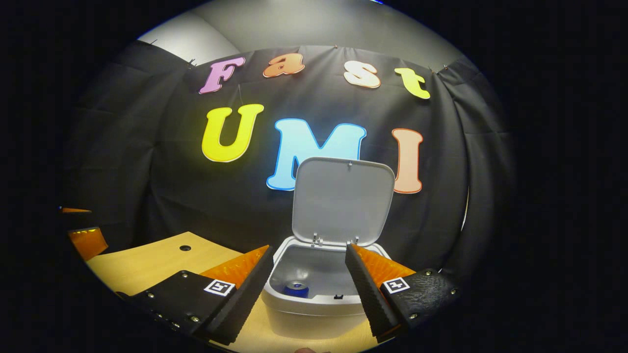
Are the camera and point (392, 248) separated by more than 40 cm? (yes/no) Yes.
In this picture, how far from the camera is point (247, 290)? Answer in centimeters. 6.6
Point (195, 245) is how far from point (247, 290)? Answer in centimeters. 66.1
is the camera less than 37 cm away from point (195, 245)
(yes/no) No.
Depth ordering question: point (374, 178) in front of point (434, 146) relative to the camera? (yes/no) Yes.
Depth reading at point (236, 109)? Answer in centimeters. 58.3
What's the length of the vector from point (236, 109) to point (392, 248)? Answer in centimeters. 97.4
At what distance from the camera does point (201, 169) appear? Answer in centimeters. 57.7
